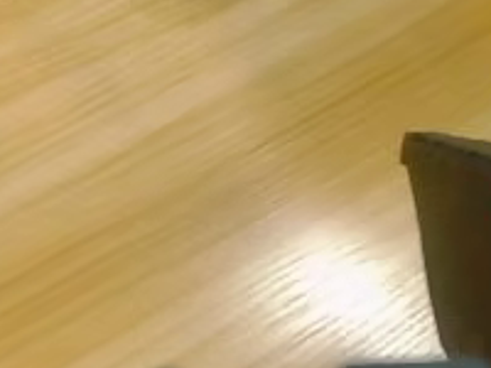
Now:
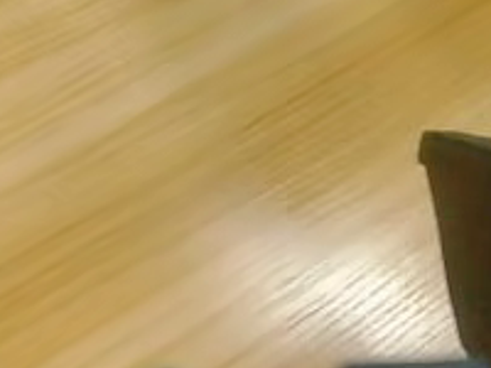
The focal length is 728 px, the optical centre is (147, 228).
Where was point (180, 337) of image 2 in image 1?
[190, 348]
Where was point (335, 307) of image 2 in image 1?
[341, 325]
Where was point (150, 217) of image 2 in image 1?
[162, 233]
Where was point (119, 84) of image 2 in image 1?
[134, 103]
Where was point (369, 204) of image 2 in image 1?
[376, 225]
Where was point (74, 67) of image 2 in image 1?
[91, 85]
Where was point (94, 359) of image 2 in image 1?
out of view
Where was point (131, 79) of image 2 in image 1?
[146, 98]
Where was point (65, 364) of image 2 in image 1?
out of view
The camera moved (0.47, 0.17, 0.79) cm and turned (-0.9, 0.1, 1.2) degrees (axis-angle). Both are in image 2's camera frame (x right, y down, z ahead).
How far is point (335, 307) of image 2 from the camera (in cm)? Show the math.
In image 1: (341, 325)
Lens distortion: small
Corrected for the turn = (341, 325) rotated by (0.9, -0.1, -1.2) degrees = (341, 309)
Parallax in x = 341 - 335 = 6 px, too small to triangulate
Estimated depth ≈ 32.3 cm
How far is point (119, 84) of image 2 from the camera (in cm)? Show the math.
In image 1: (134, 103)
Lens distortion: small
Corrected for the turn = (134, 103) rotated by (0.9, -0.1, -1.2) degrees = (130, 92)
Parallax in x = 130 - 119 = 11 px
Pixels from centre = 130 - 147 = -17 px
Depth = (focal length * move right - pixels from centre * move ahead) / parallax = (728 * 0.47 - (-17) * 0.79) / 11 = (342.16 - (-13.43)) / 11 = 355.59 / 11 = 32.3 cm
